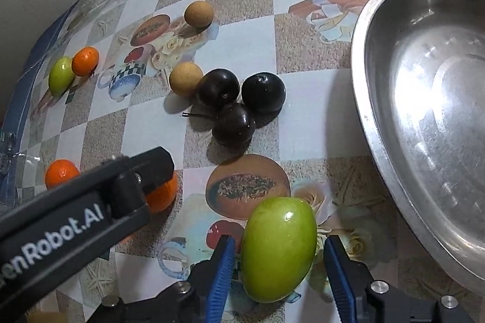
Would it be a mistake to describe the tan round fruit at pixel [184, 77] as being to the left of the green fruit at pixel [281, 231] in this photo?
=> no
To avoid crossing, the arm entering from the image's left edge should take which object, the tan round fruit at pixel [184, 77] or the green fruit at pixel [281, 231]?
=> the tan round fruit
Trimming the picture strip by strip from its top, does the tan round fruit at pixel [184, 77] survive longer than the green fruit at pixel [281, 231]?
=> no
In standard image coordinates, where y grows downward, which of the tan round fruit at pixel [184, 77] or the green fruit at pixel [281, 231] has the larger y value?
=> the green fruit
